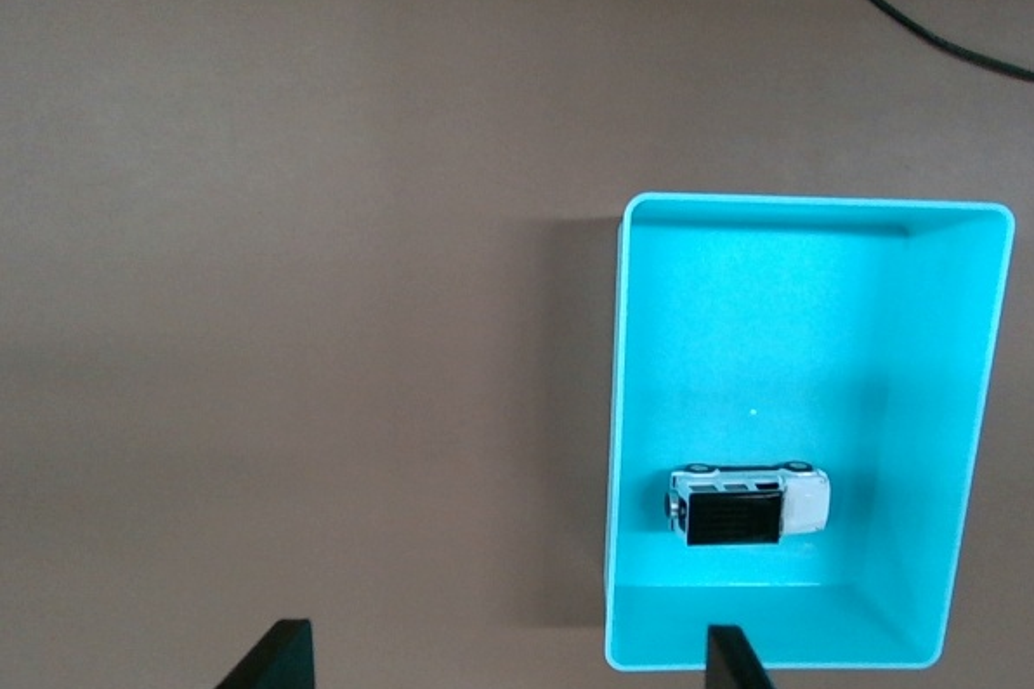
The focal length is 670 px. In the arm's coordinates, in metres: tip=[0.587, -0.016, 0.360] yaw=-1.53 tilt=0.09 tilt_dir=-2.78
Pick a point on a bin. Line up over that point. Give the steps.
Bin: at (972, 410)
Going straight down, the gripper lands at: (527, 379)
Offset right in the image ≈ 0.287 m
Offset up in the image ≈ -0.006 m
Image right, in the arm's axes = (cos(yaw), sin(yaw)) = (cos(-1.53), sin(-1.53)) = (0.041, -0.999)
Image up, in the arm's axes = (-sin(yaw), cos(yaw)) = (0.999, 0.041)
Move = offset right × image right + offset up × image up = 0.287 × (0.041, -0.999) + (-0.006) × (0.999, 0.041) = (0.006, -0.287) m
Goal = tip + move = (0.587, -0.016) + (0.006, -0.287) = (0.593, -0.303) m
Length of the move = √(0.006² + (-0.287)²) = 0.287 m
Lined up already (within 0.02 m)? 0.287 ≥ 0.02, so no
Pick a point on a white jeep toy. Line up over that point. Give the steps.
White jeep toy: at (750, 504)
Going straight down, the gripper lands at: (527, 379)
Offset right in the image ≈ 0.163 m
Offset up in the image ≈ -0.087 m
Image right, in the arm's axes = (cos(yaw), sin(yaw)) = (cos(-1.53), sin(-1.53)) = (0.041, -0.999)
Image up, in the arm's axes = (-sin(yaw), cos(yaw)) = (0.999, 0.041)
Move = offset right × image right + offset up × image up = 0.163 × (0.041, -0.999) + (-0.087) × (0.999, 0.041) = (-0.080, -0.166) m
Goal = tip + move = (0.587, -0.016) + (-0.080, -0.166) = (0.507, -0.182) m
Length of the move = √((-0.080)² + (-0.166)²) = 0.184 m
Lined up already (within 0.02 m)? 0.184 ≥ 0.02, so no
